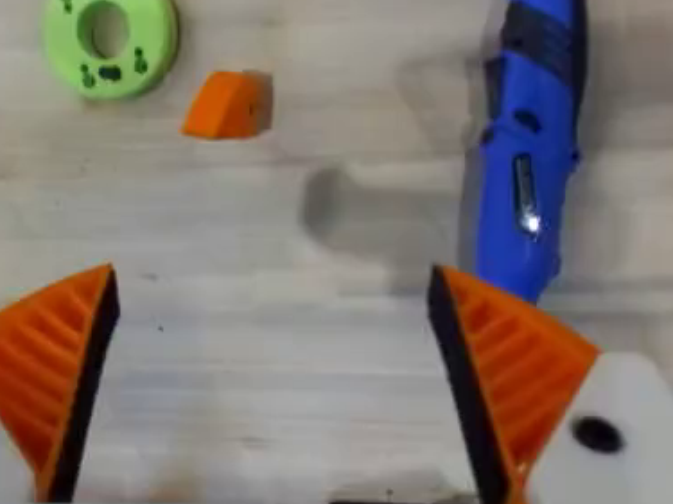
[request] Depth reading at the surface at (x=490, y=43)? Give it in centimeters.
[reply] 40.9 cm
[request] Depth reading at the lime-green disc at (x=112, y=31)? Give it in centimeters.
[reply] 43.0 cm
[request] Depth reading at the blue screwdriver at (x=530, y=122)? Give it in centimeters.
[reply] 37.7 cm
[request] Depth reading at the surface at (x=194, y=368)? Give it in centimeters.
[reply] 47.1 cm
